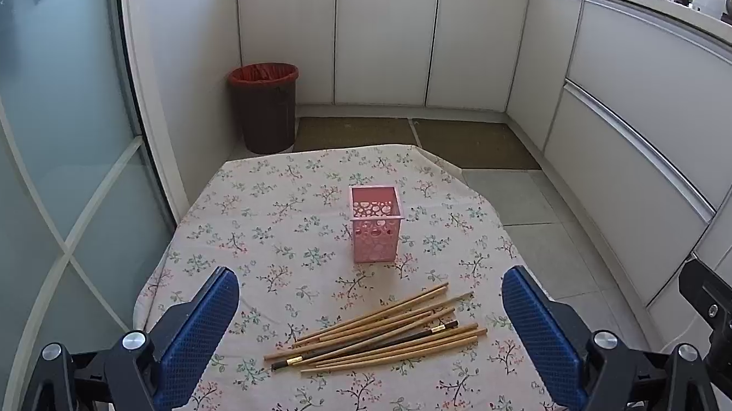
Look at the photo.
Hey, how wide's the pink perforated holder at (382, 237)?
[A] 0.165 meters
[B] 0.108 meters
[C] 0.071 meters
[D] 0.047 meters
[C]
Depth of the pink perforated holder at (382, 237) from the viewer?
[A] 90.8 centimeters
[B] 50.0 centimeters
[B]
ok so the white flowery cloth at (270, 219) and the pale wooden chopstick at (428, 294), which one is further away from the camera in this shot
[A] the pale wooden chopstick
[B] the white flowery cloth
[B]
